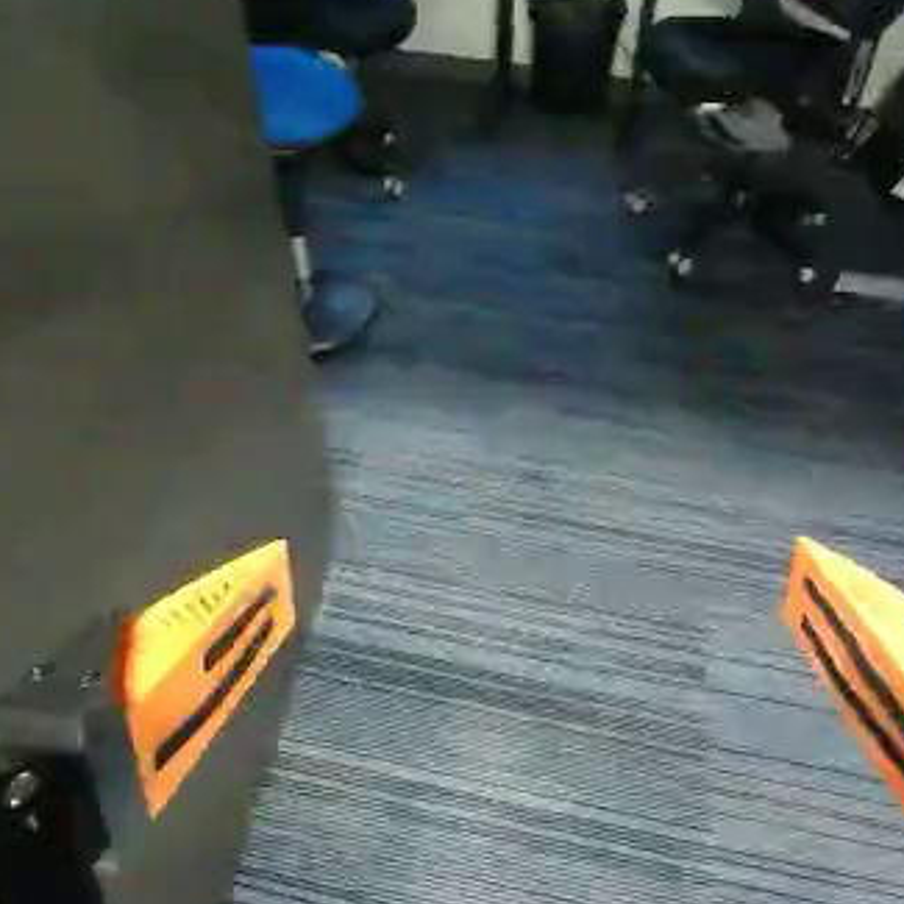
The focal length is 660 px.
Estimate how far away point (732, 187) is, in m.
2.033
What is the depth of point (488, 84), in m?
2.895
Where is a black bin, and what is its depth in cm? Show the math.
Position in the image: (577, 20)
Edge pixels: (535, 50), (613, 50)
Apparent size = 613 - 535 = 78 px
Actual size ≈ 30.7 cm
Distance from the camera = focal length × actual size / apparent size = 660 × 30.7 / 78 = 259.8 cm
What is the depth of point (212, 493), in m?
0.649
